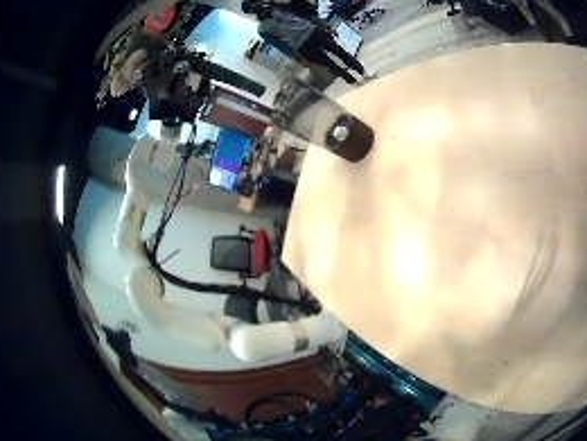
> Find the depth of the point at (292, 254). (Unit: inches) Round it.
29 inches
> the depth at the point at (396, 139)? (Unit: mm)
314 millimetres
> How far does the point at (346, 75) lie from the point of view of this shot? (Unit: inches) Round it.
60 inches
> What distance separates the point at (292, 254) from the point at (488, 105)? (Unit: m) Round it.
0.78 metres
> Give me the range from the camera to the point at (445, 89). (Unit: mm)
190 millimetres
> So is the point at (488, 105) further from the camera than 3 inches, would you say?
Yes
